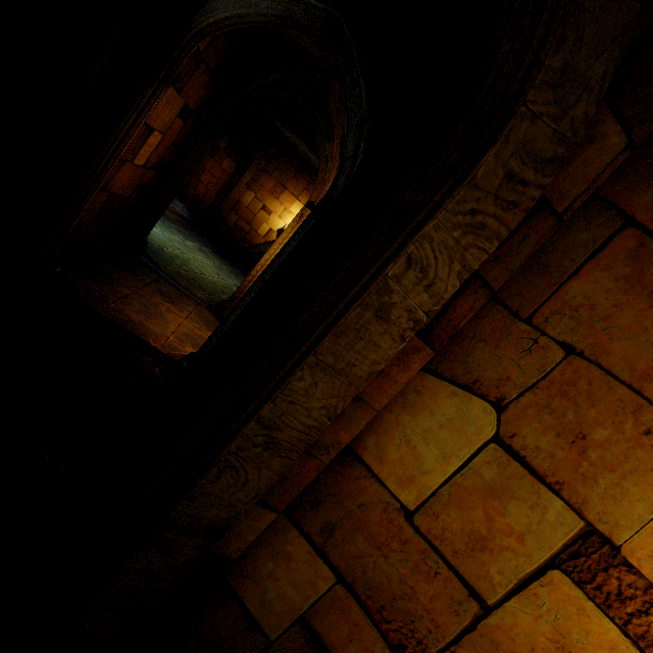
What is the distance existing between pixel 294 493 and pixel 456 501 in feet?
3.14

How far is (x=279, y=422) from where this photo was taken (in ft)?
5.88

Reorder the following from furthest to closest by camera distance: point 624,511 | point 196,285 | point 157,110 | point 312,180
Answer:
1. point 312,180
2. point 196,285
3. point 157,110
4. point 624,511

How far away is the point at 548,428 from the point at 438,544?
87 centimetres

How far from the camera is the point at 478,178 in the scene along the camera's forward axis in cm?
151

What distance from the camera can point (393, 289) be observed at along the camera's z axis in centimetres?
163

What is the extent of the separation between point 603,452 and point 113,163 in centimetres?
604

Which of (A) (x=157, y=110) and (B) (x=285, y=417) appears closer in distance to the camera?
(B) (x=285, y=417)

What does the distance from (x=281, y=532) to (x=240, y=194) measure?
16.1 m

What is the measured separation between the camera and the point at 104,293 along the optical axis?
233 inches

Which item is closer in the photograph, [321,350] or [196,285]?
[321,350]

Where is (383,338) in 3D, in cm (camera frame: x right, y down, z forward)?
(30, 6, 171)

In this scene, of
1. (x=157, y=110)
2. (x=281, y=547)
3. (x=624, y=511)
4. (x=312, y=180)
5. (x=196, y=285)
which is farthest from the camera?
(x=312, y=180)

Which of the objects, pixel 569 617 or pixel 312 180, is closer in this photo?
pixel 569 617

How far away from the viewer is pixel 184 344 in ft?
21.2

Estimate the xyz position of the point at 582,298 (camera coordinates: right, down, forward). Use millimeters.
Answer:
(1316, -144, 1681)

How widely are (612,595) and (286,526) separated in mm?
1679

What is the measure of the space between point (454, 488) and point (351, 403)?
28.6 inches

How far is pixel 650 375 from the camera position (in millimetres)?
1573

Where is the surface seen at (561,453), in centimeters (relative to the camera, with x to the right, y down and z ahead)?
(120, 65, 166)

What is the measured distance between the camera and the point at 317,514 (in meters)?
2.02

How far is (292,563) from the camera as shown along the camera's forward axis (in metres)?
2.05

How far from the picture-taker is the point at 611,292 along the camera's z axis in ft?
5.40
